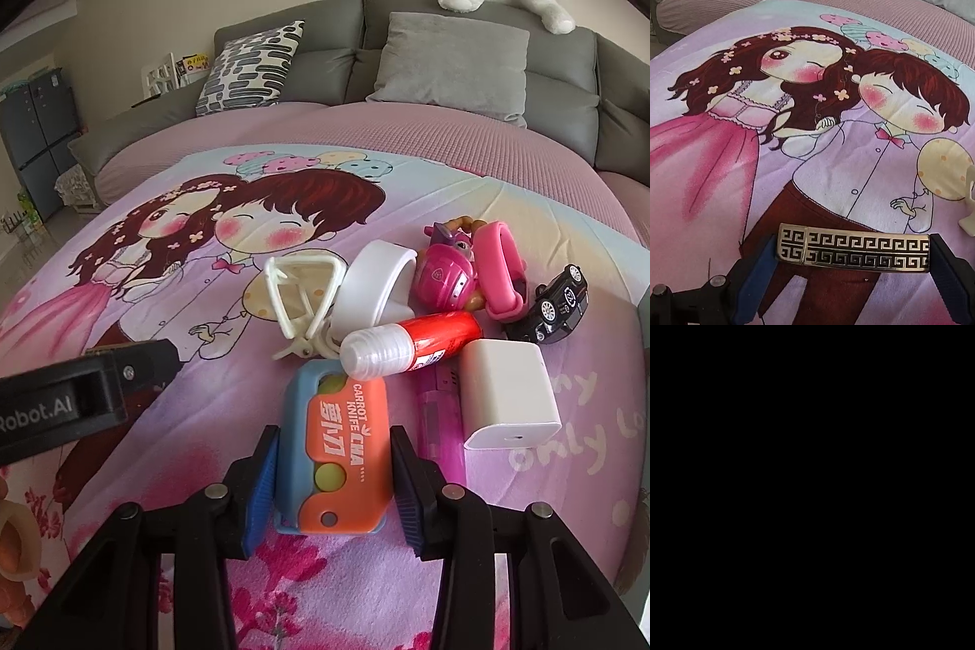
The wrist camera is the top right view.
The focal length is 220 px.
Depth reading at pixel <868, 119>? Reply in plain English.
The camera is separated from pixel <868, 119> by 0.181 meters.
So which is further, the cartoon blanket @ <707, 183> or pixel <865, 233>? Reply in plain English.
Of the cartoon blanket @ <707, 183> and pixel <865, 233>, the more remote from the camera is the cartoon blanket @ <707, 183>.
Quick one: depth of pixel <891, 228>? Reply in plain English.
The z-distance from the camera to pixel <891, 228> is 0.131 meters.
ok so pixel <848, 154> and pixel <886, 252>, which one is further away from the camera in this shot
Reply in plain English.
Seen from the camera, of pixel <848, 154> and pixel <886, 252> the further one is pixel <848, 154>.
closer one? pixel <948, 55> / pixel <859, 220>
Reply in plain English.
In this photo, of pixel <948, 55> and pixel <859, 220>, the one closer to the camera is pixel <859, 220>.
